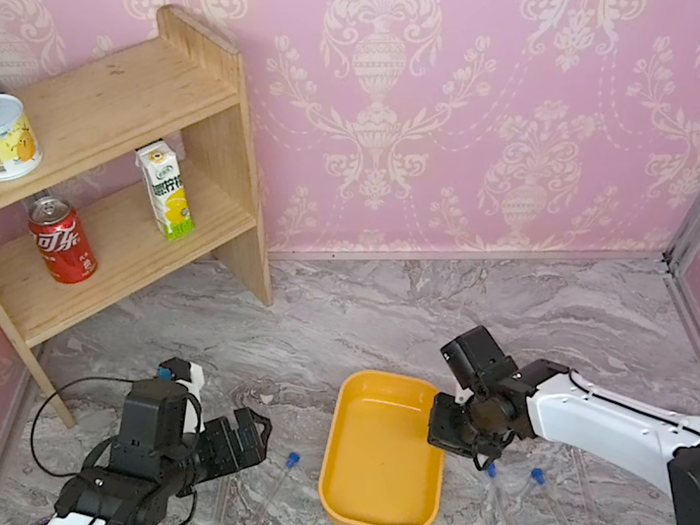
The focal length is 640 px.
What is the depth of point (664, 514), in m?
0.909
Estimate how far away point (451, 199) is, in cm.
116.2
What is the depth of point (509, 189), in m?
1.145
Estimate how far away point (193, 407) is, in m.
0.651
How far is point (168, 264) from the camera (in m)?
0.935
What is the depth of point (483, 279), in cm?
120.1
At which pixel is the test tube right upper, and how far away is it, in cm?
(538, 474), 95.2 cm
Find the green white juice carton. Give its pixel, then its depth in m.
(159, 164), 0.867 m
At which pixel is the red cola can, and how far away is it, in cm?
(56, 224), 82.1 cm
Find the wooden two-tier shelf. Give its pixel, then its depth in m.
(57, 194), 1.156 m
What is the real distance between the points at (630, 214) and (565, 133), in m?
0.253
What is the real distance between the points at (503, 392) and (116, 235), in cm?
63.2
